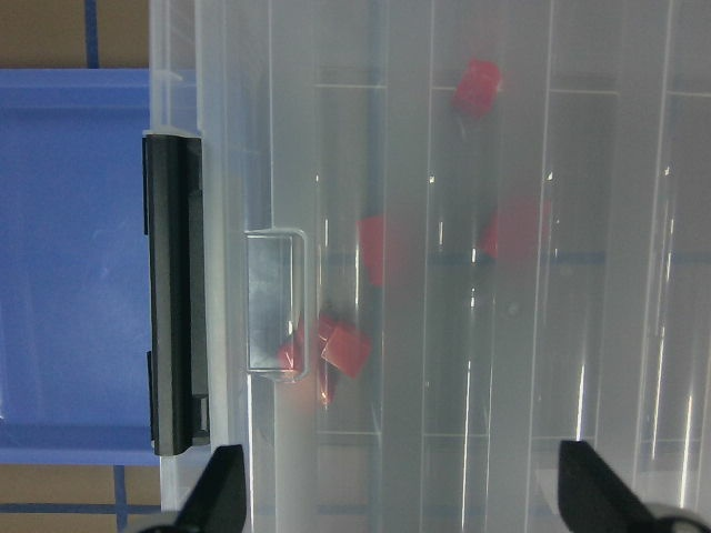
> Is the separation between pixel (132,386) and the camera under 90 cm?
Yes.
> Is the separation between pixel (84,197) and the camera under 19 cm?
No.
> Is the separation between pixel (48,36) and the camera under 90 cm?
Yes.
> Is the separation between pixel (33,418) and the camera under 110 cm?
Yes.
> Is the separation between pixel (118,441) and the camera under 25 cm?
No.
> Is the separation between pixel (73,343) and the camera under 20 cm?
No.
